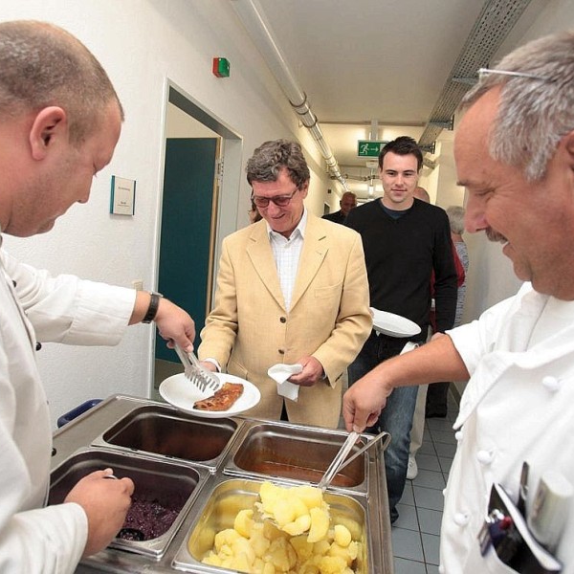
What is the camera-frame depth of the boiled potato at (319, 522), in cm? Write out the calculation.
Opposite edges: (321, 507), (317, 542)
Actual size across the view ≈ 7.9 cm
Size in the image = √((321 - 317)² + (542 - 507)²) = 35 px
Focal length ≈ 410 px
Distance = focal length × actual size / size in the image = 410 × 7.9 / 35 = 92.5 cm
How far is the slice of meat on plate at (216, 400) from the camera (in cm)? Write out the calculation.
Opposite edges: (202, 410), (242, 384)
Actual size across the view ≈ 16.4 cm
Size in the image = √((242 - 202)² + (410 - 384)²) = 48 px
Distance = focal length × actual size / size in the image = 410 × 16.4 / 48 = 140.1 cm
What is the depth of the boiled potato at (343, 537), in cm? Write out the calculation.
Opposite edges: (342, 524), (342, 547)
Actual size across the view ≈ 5.4 cm
Size in the image = 547 - 524 = 23 px
Distance = focal length × actual size / size in the image = 410 × 5.4 / 23 = 96.3 cm
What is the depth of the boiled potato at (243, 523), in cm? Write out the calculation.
Opposite edges: (245, 509), (245, 537)
Actual size across the view ≈ 6.9 cm
Size in the image = 537 - 509 = 28 px
Distance = focal length × actual size / size in the image = 410 × 6.9 / 28 = 101.0 cm
